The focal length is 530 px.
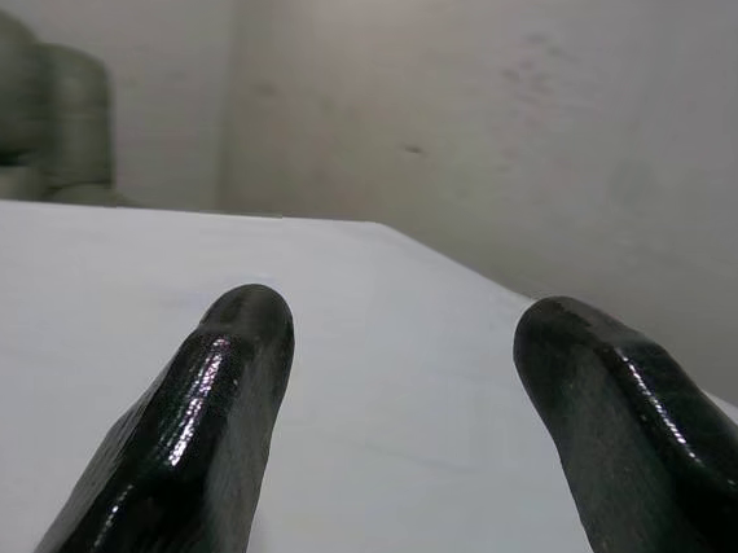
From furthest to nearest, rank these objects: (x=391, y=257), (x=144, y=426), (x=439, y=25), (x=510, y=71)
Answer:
(x=439, y=25) → (x=510, y=71) → (x=391, y=257) → (x=144, y=426)

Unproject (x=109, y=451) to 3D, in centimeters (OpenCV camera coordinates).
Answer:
(-3.0, 2.0, 6.1)

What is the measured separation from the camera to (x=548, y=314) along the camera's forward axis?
0.091m

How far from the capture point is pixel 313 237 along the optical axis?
78.6 cm

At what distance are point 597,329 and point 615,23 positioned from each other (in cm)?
88.3

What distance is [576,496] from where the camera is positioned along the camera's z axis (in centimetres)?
8.3

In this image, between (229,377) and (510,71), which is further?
(510,71)

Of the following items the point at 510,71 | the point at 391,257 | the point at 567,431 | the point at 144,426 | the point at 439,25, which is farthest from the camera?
the point at 439,25

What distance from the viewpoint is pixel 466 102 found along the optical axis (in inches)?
36.14

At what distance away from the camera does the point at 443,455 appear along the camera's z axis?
1.026 feet

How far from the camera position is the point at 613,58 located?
2.610ft

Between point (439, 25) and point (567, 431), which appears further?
point (439, 25)

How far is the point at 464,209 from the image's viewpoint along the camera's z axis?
3.036 feet

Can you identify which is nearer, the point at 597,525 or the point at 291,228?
the point at 597,525

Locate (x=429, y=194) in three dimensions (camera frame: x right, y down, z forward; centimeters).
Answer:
(11.3, -15.4, 99.4)

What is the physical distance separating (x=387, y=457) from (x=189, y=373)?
254 millimetres

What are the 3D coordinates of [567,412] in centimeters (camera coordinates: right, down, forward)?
(3.2, 2.2, 8.4)

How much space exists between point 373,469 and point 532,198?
0.645 metres

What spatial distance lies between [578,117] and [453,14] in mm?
310

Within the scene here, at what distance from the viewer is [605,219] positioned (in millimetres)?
800

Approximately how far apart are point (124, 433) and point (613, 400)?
62mm

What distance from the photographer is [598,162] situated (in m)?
0.800

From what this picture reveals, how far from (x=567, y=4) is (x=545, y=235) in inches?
14.11
